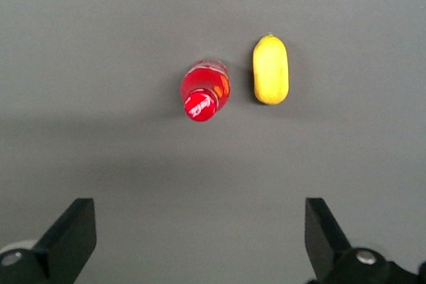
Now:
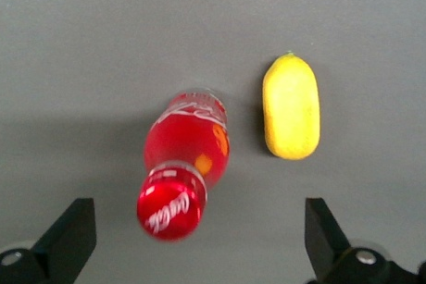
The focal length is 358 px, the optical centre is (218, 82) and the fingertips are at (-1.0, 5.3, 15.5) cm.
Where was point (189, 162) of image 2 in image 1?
[209, 87]
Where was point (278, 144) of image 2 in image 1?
[261, 92]
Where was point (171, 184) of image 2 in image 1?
[200, 93]
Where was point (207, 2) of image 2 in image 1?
out of view
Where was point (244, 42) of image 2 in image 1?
[241, 27]
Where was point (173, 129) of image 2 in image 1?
[198, 75]
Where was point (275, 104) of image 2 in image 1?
[260, 66]
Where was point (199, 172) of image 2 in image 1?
[215, 93]
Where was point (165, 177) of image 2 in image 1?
[196, 91]
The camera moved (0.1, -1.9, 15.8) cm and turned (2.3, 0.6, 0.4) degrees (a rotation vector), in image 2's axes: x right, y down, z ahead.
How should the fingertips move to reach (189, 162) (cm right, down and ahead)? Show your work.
In image 1: (209, 87)
Lens distortion: small
Without the rotation = (209, 87) rotated by (-2.3, -0.6, -0.4) degrees = (205, 101)
Disparity in y = 101 − 162 = -61 px
Pixels from centre = 101 − 82 = 19 px
Depth = (focal length × move down − pixels from centre × move ahead) ÷ disparity = (358 × (-1.9) − 19 × 15.8) ÷ (-61) = (-680.2 − 300.2) ÷ (-61) = -980.4 ÷ (-61) = 16.1 cm
Right of the camera = (x − centre x) × depth ÷ focal length = (189 − 218) × 16.1 ÷ 358 = -1.3 cm
Down from the camera = (y − centre y) × depth ÷ focal length = (162 − 82) × 16.1 ÷ 358 = 3.6 cm
From the fingertips = (right, down, depth) − fingertips = (-1.3, 3.6, 16.1) − (-1.0, 5.3, 15.5) = (-0.3, -1.7, 0.6) cm
Is that point where the fingertips would close? maybe
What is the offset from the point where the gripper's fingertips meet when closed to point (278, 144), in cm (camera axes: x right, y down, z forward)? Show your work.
In image 1: (261, 92)
Lens distortion: small
Without the rotation = (261, 92) rotated by (-2.3, -0.6, -0.4) degrees = (257, 106)
Disparity in y = 106 − 144 = -38 px
Pixels from centre = 106 − 82 = 24 px
Depth = (focal length × move down − pixels from centre × move ahead) ÷ disparity = (358 × (-1.9) − 24 × 15.8) ÷ (-38) = (-680.2 − 379.2) ÷ (-38) = -1059.4 ÷ (-38) = 27.9 cm
Right of the camera = (x − centre x) × depth ÷ focal length = (278 − 218) × 27.9 ÷ 358 = 4.7 cm
Down from the camera = (y − centre y) × depth ÷ focal length = (144 − 82) × 27.9 ÷ 358 = 4.8 cm
From the fingertips = (right, down, depth) − fingertips = (4.7, 4.8, 27.9) − (-1.0, 5.3, 15.5) = (5.7, -0.5, 12.4) cm
Is that point where the fingertips would close? no
